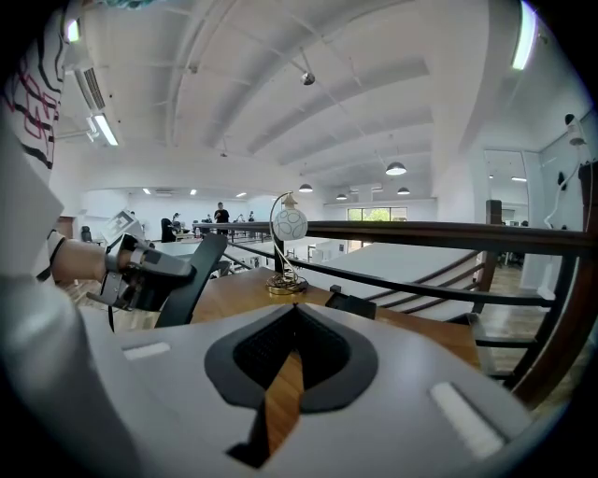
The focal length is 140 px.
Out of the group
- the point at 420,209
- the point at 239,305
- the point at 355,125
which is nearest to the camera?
the point at 239,305

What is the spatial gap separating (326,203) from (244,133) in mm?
4671

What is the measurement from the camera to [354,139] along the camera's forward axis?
12.284ft

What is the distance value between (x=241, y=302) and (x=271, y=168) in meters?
5.93

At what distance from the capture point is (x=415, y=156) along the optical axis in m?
3.77

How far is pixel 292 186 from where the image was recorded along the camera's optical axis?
19.855ft

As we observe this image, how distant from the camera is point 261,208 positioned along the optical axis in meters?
6.03

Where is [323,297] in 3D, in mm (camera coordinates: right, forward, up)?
(108, 535, -247)

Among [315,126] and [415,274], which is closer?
[415,274]

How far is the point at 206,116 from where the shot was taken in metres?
2.61

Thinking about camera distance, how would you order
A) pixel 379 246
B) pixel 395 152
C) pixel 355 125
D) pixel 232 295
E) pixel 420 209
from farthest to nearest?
pixel 420 209
pixel 395 152
pixel 355 125
pixel 379 246
pixel 232 295

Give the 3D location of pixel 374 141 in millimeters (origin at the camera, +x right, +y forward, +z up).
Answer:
(2447, 3662, 2988)

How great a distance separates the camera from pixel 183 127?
8.962 feet

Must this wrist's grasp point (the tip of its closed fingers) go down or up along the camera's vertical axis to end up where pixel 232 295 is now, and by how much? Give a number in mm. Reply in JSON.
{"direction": "down", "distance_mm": 196}

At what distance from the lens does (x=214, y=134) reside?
11.244 feet

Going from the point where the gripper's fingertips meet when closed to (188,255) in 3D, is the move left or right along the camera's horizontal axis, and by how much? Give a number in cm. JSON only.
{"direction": "left", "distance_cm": 107.6}

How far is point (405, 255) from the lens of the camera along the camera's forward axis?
61.76 inches

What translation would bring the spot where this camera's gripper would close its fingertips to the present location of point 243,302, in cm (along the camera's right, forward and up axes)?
(-19.4, 38.0, -20.1)

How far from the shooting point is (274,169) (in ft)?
18.25

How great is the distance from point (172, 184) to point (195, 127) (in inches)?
90.27

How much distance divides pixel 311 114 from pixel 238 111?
5.920 feet

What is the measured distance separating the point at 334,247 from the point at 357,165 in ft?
15.97

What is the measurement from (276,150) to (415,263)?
5.35 metres

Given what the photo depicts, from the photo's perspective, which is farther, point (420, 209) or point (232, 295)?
point (420, 209)

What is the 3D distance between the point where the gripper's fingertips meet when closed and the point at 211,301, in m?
0.53

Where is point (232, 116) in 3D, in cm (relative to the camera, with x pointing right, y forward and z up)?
(-165.5, 279.9, 307.1)

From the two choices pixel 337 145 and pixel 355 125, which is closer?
pixel 355 125
